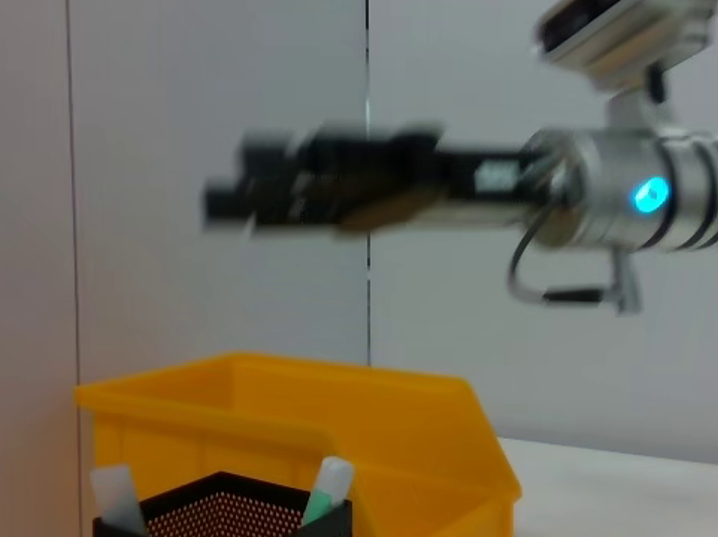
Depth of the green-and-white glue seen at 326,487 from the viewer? It's roughly 353 millimeters from the lens.
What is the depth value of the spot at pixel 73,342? Around 569 millimeters.
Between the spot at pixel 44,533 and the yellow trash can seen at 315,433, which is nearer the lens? That would be the yellow trash can seen at 315,433.
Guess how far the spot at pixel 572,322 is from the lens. About 865 millimeters.
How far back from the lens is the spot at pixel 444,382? Roughly 546 millimeters from the viewpoint.
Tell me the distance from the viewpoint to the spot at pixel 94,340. The camera is 584 millimeters from the spot at pixel 94,340.
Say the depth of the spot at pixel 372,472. Close to 570 millimeters.
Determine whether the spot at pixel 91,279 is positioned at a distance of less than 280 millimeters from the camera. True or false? False.
